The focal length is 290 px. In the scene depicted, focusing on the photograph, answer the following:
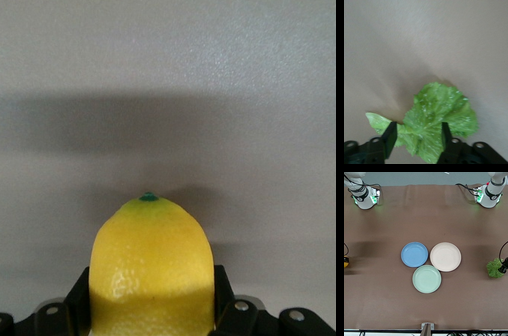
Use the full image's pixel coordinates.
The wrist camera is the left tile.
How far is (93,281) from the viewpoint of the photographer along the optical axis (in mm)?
129

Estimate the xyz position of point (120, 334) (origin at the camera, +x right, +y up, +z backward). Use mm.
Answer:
(-19, -67, -116)

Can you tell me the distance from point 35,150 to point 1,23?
0.066 metres

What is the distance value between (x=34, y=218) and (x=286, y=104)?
0.158m

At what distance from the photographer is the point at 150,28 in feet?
0.474

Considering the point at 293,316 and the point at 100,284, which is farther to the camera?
the point at 100,284

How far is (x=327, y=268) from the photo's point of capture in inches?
6.87

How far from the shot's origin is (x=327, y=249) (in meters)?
0.171

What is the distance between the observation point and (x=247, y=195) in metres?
0.165

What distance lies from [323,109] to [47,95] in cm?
14.6

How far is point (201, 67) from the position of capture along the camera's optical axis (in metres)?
0.148

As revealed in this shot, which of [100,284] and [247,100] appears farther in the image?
[247,100]

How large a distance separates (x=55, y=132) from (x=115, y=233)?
0.225ft

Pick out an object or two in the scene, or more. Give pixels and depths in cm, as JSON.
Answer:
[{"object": "lemon", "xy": [150, 277], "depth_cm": 11.7}]

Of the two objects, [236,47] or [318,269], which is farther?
[318,269]

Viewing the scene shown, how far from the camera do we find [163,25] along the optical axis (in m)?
0.144

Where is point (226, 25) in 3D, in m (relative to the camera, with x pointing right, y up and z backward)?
(0.029, 0.070, -0.142)

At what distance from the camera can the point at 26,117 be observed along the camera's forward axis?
0.523ft
